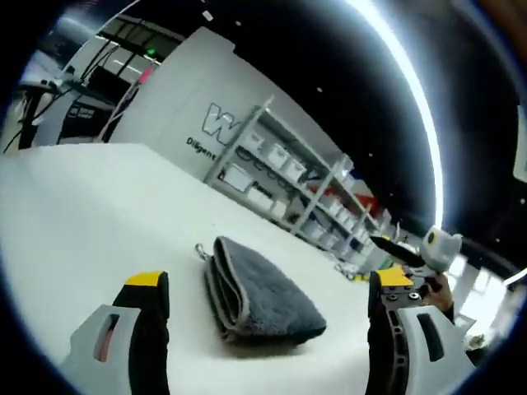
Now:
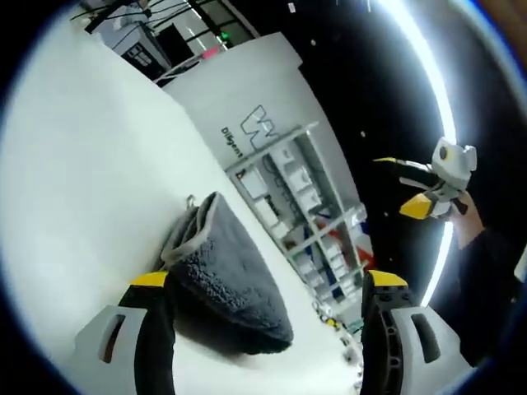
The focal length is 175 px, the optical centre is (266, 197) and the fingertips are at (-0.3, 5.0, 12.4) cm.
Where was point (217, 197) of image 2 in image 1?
[224, 244]
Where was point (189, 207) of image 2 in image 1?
[204, 257]
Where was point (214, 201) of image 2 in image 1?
[224, 249]
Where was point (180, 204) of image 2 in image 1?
[192, 254]
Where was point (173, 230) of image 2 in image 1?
[210, 289]
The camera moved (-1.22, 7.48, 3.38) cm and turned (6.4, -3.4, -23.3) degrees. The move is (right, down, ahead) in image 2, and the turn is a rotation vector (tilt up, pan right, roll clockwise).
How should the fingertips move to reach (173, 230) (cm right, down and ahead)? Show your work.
Match in image 1: (210, 289)
Lens distortion: too large to triangulate
Depth ≈ 17.6 cm
Right of the camera ≈ -10.5 cm
Down from the camera ≈ 3.8 cm
Offset = (right, down, depth) - fingertips = (-10.5, 3.8, 17.6) - (-0.3, 5.0, 12.4) = (-10.2, -1.2, 5.2) cm
Would closing now pinch that exact spot? no
